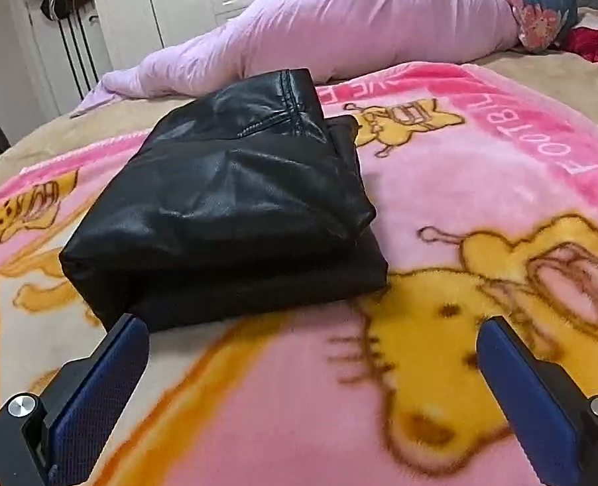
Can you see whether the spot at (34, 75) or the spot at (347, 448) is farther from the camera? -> The spot at (34, 75)
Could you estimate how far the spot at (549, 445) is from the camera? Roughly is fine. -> 7 cm
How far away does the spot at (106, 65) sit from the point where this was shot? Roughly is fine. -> 289 cm
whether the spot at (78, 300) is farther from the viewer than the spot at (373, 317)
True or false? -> True
